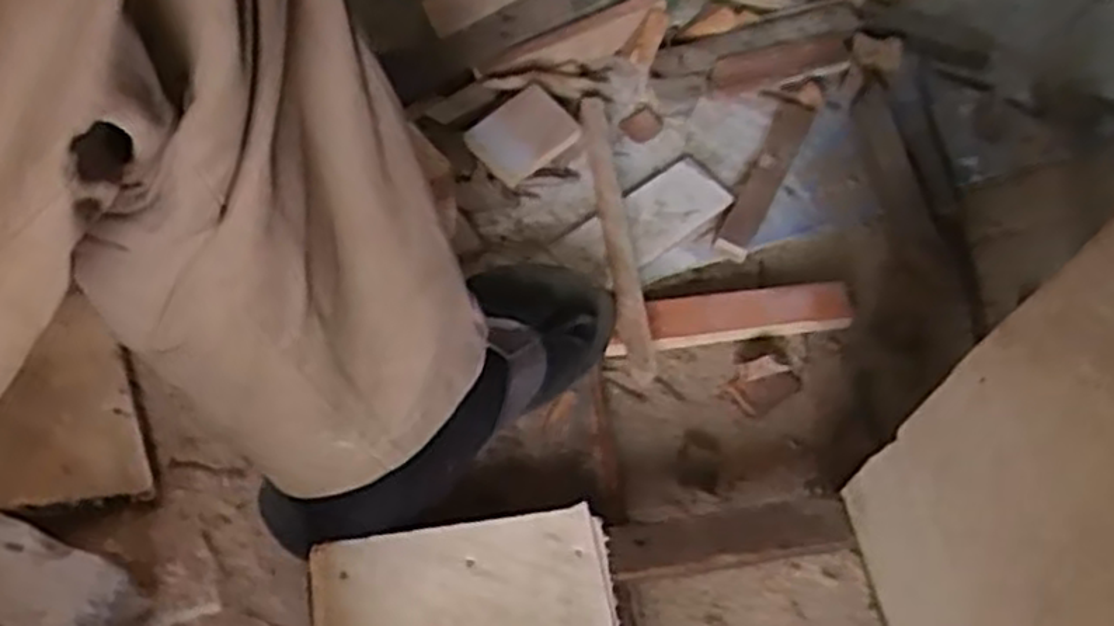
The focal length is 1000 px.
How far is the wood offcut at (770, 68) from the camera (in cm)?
90.9
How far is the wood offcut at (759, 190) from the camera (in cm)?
82.8
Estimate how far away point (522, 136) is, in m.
0.79
